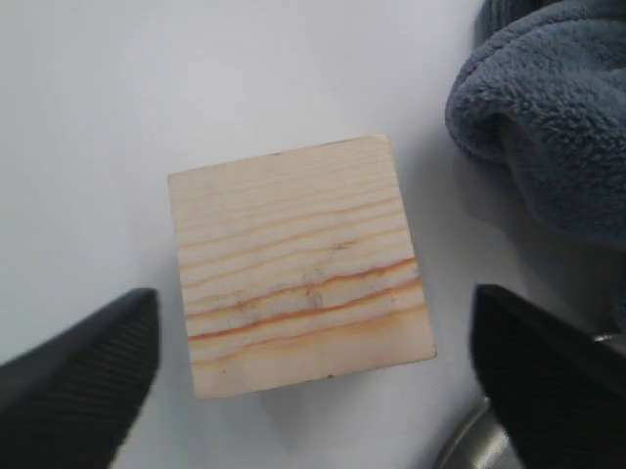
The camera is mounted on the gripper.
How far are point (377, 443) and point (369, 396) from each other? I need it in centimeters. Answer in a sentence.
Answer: Taking depth into account, point (377, 443) and point (369, 396) are 2.1 centimeters apart.
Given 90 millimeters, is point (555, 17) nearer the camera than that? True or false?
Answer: false
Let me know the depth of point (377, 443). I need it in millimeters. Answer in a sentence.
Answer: Seen from the camera, point (377, 443) lies at a depth of 227 millimeters.
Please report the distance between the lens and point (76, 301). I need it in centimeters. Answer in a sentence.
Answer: The depth of point (76, 301) is 24.6 centimeters.
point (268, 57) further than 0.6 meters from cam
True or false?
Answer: false
